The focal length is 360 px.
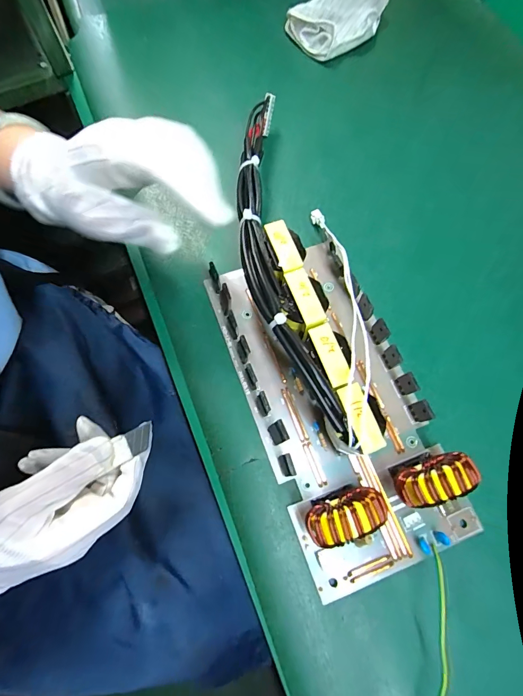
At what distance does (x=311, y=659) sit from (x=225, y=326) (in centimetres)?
24.4

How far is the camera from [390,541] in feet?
0.838

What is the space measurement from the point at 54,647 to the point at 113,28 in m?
0.644

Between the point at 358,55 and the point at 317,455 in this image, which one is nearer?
the point at 317,455

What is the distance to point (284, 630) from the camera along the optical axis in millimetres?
240

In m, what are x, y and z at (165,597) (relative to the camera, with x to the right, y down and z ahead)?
(-0.069, 0.182, 0.259)

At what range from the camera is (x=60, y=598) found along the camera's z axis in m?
0.275

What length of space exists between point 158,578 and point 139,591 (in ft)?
0.049

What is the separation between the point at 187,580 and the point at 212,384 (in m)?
0.151

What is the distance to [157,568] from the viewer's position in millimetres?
272

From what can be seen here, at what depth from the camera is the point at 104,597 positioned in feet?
0.874

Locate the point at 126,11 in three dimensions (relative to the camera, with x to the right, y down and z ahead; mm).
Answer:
(-165, -411, 436)

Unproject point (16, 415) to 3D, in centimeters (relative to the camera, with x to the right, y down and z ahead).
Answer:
(-21.6, 5.9, 31.4)

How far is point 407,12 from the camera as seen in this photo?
451 millimetres

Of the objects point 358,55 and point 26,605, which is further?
point 358,55

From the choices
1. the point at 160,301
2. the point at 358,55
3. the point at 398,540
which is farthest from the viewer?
the point at 358,55

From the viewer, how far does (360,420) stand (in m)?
0.233

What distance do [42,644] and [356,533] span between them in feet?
0.847

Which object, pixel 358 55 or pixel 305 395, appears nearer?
pixel 305 395

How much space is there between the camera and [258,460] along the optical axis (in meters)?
0.276

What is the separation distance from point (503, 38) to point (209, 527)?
2.098ft

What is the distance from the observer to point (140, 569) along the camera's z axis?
0.868ft

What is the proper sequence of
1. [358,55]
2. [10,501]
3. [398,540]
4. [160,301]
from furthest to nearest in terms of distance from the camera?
[358,55]
[160,301]
[398,540]
[10,501]
